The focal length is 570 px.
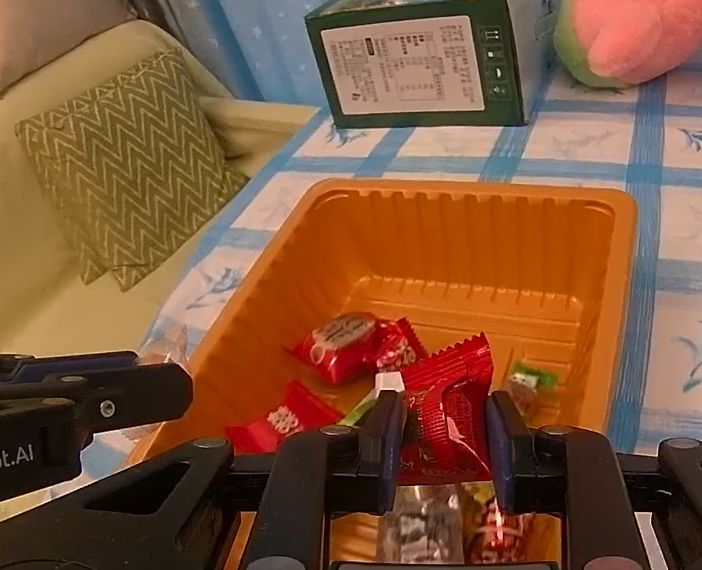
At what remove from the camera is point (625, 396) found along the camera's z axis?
279 millimetres

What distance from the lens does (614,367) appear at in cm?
22.4

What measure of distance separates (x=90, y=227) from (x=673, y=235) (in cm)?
107.2

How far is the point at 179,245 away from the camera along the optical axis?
1.19 m

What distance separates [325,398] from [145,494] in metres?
0.26

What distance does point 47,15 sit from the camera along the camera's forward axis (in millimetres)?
1101

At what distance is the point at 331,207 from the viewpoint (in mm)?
389

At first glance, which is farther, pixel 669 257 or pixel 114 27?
pixel 114 27

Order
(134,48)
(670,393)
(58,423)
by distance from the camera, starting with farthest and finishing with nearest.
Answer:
1. (134,48)
2. (670,393)
3. (58,423)

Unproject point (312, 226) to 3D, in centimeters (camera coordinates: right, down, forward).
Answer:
(-2.6, -3.8, 38.1)

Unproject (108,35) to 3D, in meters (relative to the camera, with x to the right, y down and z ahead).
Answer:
(-0.601, -0.582, 1.205)

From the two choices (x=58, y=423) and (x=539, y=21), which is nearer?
(x=58, y=423)

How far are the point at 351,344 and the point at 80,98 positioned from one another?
105.5 cm

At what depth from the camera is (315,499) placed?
76 millimetres

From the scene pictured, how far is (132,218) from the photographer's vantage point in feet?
3.67

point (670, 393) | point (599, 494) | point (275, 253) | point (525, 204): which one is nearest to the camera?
point (599, 494)

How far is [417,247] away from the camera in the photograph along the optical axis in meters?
0.38

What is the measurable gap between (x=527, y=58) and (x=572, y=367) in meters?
0.31

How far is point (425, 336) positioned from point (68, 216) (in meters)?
1.02

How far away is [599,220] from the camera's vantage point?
0.996ft

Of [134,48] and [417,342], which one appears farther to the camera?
[134,48]

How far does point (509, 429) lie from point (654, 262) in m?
0.28

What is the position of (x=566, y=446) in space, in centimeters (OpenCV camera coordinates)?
(3.5, 2.7, 8.8)
